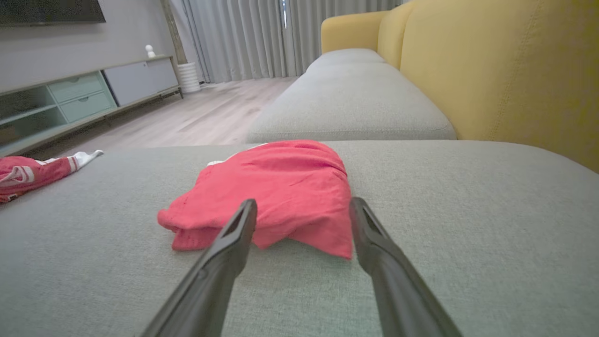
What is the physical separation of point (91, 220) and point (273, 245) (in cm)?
23.7

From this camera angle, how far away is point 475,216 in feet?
0.740

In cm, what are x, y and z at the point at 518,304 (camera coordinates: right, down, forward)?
(15.4, 8.2, 15.4)

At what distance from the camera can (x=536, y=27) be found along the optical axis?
0.368 meters

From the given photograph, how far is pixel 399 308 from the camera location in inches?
2.38

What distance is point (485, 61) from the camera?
0.477m

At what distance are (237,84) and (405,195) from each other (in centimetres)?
359.4

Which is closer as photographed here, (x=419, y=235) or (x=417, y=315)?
(x=417, y=315)

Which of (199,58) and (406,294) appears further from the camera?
(199,58)

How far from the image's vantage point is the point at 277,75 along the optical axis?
352.6 cm

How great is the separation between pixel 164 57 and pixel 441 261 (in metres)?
3.221

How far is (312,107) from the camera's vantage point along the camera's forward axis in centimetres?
65.9

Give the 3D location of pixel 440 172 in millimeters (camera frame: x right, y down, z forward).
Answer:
(182, -20, 296)

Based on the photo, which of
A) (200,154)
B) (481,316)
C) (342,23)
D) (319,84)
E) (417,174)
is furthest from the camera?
(342,23)

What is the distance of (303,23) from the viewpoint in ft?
10.183

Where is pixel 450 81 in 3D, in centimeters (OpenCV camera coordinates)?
(42.2, -29.8, 63.4)

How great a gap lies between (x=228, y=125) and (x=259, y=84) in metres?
1.686

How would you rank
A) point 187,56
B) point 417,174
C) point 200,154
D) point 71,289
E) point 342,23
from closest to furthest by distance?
point 71,289 → point 417,174 → point 200,154 → point 342,23 → point 187,56

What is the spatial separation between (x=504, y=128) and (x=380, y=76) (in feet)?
1.885

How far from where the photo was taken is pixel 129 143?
1659 mm

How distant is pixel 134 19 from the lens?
2.484 meters

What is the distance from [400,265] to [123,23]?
3.491 m
